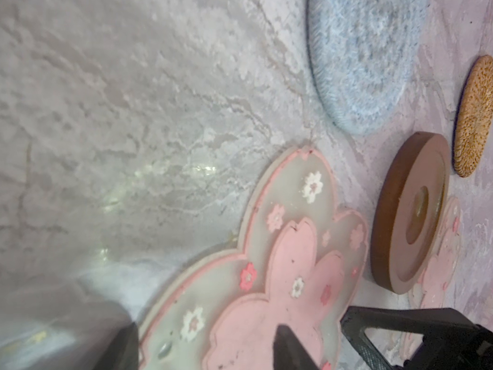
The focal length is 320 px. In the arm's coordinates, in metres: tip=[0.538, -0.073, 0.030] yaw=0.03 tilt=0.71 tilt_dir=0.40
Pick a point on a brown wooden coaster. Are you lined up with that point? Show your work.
Brown wooden coaster: at (409, 212)
Spot straight below the gripper: (173, 315)
Offset right in the image ≈ 0.186 m
Offset up in the image ≈ -0.010 m, after correcting for the viewing angle (in raw pixels, the point is above the landing spot)
Image right, in the arm's axes = (cos(yaw), sin(yaw)) = (cos(0.03), sin(0.03)) = (1.000, 0.030)
Image up, in the arm's axes = (-sin(yaw), cos(yaw)) = (-0.030, 1.000)
Move = offset right × image right + offset up × image up = 0.186 × (1.000, 0.030) + (-0.010) × (-0.030, 1.000) = (0.186, -0.004) m
New position = tip + move = (0.538, -0.073) + (0.186, -0.004) = (0.724, -0.077) m
Length of the move = √(0.186² + (-0.004)²) = 0.186 m
Lined up (within 0.02 m)? 0.186 ≥ 0.02, so no
